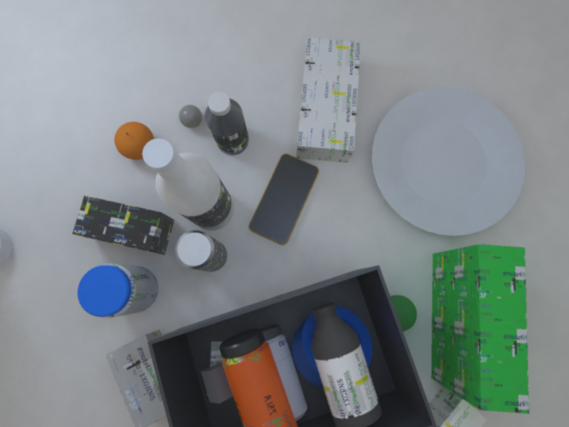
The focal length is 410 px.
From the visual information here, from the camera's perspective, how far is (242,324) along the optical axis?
0.667 m

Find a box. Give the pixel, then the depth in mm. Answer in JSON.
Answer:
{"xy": [137, 380], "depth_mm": 589}

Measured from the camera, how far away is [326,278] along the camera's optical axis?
0.681 m

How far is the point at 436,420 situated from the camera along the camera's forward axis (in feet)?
1.942

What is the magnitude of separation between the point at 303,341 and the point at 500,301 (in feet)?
0.861

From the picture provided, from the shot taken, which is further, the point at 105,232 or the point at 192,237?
the point at 105,232

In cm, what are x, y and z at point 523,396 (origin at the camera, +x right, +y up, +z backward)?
(28.6, -21.9, -49.0)

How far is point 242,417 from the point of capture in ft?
1.620

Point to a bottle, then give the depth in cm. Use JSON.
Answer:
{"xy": [227, 123], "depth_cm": 60.0}

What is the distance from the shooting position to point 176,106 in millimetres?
734

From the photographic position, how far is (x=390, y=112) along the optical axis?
705 millimetres

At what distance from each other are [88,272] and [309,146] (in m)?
0.367

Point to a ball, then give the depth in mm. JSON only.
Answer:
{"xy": [190, 116], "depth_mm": 690}

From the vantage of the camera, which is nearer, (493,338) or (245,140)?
(493,338)

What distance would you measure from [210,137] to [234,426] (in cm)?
47.5

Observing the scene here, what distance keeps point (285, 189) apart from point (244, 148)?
0.331 ft

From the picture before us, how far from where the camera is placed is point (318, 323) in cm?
53.5

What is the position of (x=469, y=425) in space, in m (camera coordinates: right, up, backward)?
(0.259, -0.297, -0.573)

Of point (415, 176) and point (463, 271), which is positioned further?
point (415, 176)

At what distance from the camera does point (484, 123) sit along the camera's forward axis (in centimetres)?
71.3
